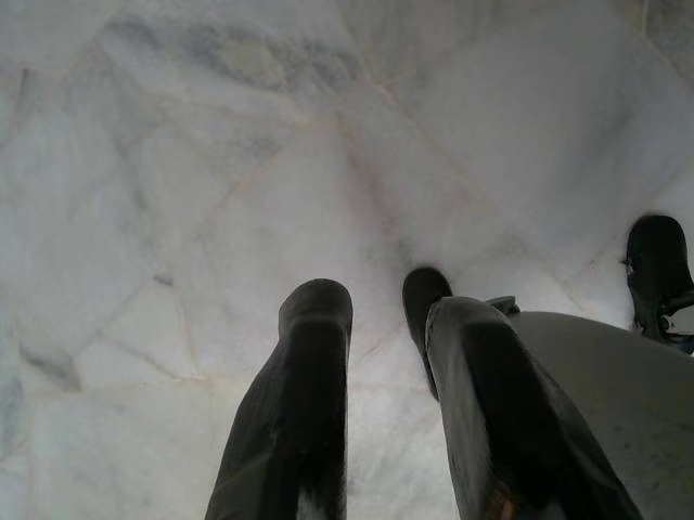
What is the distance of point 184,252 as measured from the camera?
0.670 meters

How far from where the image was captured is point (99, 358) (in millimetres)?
702

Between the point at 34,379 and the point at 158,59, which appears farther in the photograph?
the point at 34,379

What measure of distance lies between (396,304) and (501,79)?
34.4 cm

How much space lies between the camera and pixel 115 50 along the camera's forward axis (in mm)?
655

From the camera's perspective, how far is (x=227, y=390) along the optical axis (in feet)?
2.228

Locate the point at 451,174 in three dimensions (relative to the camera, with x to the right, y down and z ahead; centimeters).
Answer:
(14.1, -11.6, 61.8)

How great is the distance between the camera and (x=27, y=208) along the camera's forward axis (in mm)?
696

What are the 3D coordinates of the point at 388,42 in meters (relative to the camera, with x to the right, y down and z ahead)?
(0.052, -0.299, 0.612)

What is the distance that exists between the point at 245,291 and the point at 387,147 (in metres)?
0.297

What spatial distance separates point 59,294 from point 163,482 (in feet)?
1.138

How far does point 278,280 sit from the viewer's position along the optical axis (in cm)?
65.6

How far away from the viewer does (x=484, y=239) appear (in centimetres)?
62.0

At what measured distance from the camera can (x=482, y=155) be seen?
2.007 ft

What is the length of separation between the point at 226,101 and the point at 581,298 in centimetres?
58.0

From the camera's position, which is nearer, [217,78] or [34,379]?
[217,78]

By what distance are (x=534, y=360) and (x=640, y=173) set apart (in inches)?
25.48

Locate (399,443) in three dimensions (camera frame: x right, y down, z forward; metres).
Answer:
(0.072, 0.275, 0.650)

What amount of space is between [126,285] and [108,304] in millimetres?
44

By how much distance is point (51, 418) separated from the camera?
722mm
